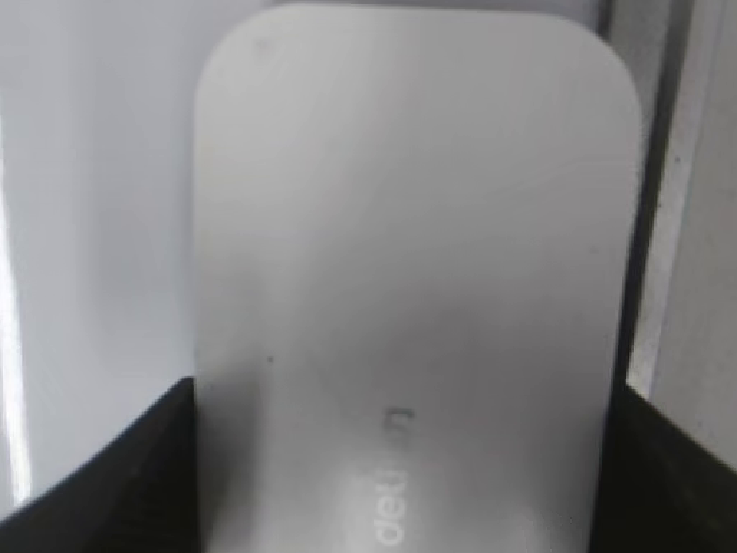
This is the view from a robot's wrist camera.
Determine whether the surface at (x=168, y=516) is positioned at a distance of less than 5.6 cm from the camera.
No

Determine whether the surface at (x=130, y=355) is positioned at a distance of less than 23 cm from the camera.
Yes

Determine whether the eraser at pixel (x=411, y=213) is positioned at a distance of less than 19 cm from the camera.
Yes

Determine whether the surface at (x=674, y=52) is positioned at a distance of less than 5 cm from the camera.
No

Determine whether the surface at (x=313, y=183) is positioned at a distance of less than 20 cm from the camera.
Yes

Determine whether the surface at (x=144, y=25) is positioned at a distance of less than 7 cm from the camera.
No

